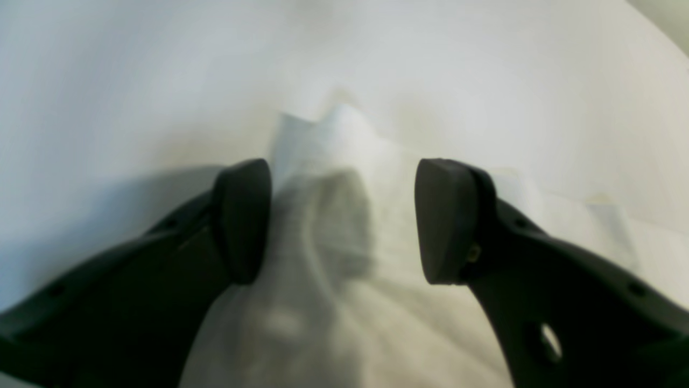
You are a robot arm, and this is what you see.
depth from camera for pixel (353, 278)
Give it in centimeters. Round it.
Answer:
Roughly 12 cm from the viewpoint.
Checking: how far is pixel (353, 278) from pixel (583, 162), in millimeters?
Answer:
About 184 mm, straight-line.
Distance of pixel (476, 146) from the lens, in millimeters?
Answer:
About 172 mm.
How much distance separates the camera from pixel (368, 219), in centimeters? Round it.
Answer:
Approximately 13 cm.
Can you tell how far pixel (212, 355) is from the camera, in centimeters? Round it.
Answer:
That's 10 cm.
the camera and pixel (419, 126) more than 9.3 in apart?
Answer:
no
